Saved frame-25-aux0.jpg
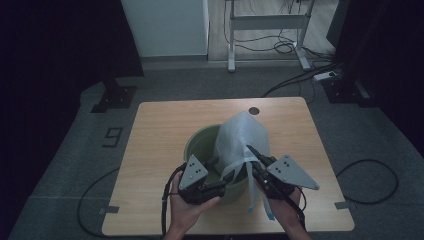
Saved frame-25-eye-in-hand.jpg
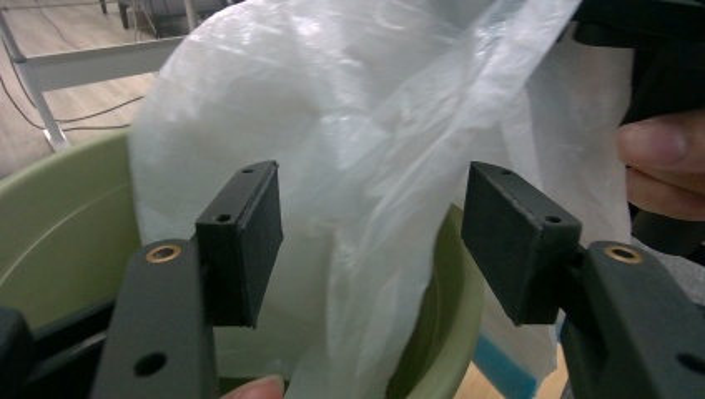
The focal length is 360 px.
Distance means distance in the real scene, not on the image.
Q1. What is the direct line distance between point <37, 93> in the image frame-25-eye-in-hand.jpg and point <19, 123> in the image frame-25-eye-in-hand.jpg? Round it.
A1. Roughly 0.4 metres.

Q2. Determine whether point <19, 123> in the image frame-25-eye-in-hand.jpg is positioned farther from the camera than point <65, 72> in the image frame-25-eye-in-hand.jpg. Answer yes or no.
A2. Yes.

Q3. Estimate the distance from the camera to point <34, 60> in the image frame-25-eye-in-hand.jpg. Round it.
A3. Roughly 1.4 metres.

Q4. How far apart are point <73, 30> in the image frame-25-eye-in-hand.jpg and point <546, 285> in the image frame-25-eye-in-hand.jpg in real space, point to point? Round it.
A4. Roughly 4.0 metres.

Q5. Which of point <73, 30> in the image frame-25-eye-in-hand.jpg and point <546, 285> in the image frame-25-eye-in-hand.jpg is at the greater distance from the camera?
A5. Point <73, 30> in the image frame-25-eye-in-hand.jpg.

